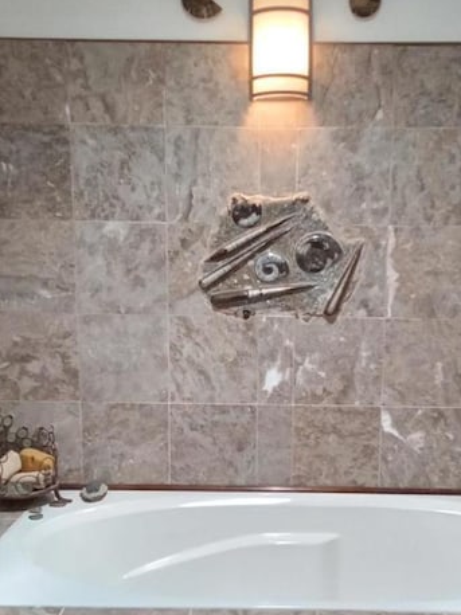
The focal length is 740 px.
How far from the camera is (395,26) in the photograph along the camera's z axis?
104 inches

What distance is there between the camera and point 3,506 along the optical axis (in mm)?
2666

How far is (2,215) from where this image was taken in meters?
2.81

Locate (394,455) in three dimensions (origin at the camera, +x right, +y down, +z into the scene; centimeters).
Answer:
(63, 57, 279)

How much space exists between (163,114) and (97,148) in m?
0.27

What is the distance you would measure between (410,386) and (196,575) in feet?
3.46

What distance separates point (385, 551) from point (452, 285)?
1014 millimetres

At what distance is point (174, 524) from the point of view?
2.69 metres

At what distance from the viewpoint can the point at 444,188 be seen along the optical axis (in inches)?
106

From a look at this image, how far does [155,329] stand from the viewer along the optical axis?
2.81m

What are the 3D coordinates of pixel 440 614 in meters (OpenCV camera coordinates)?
(0.53, 0.78, 1.81)

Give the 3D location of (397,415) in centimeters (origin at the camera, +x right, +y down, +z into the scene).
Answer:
(64, 41, 278)

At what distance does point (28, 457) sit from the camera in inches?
107

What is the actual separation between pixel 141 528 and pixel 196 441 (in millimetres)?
390

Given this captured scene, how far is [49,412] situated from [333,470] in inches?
44.1

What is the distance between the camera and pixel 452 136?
2672mm

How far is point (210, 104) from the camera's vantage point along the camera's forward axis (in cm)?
272

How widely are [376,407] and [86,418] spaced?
3.66 feet
